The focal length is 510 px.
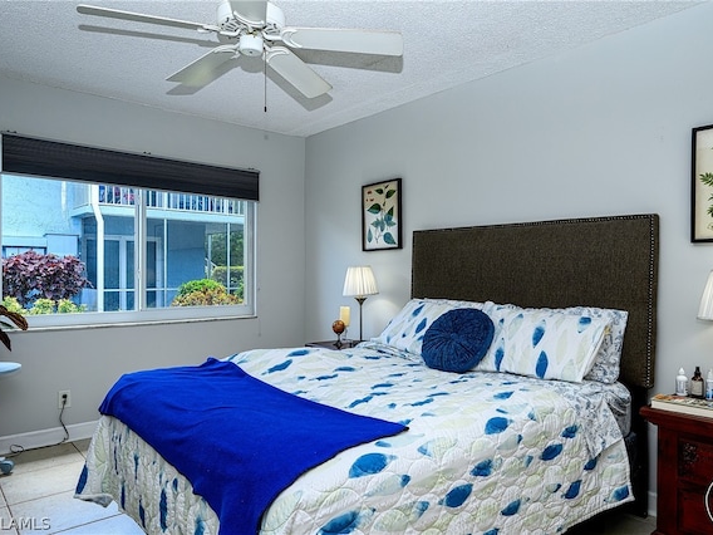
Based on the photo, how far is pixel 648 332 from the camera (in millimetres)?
2579

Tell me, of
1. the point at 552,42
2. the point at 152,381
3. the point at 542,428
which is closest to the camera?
the point at 542,428

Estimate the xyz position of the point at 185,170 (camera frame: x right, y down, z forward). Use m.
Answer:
(-1.46, -0.83, 4.35)

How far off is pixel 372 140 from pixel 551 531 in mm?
3223

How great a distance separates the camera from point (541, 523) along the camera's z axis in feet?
6.61

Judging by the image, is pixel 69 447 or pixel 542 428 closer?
pixel 542 428

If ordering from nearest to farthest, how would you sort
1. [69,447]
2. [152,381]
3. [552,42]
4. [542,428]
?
[542,428], [152,381], [552,42], [69,447]

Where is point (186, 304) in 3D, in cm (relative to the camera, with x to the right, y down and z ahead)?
(-149, 33, 449)

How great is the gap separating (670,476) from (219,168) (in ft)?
12.9

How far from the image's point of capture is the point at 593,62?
2889 mm

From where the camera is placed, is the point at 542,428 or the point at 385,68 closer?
the point at 542,428

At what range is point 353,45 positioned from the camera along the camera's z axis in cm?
210

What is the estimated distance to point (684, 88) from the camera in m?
2.54

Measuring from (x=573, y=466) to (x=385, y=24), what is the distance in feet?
7.69

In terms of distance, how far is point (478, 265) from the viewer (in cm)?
336

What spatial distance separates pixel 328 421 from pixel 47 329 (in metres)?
2.89

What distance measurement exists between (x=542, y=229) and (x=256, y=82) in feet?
7.16

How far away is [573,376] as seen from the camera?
7.90 ft

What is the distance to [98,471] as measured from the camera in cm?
254

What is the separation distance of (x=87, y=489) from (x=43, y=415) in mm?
1504

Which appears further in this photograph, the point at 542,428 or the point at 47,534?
the point at 47,534

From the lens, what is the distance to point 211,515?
5.19 feet

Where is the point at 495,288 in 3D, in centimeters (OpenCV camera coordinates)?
(89, 13, 325)
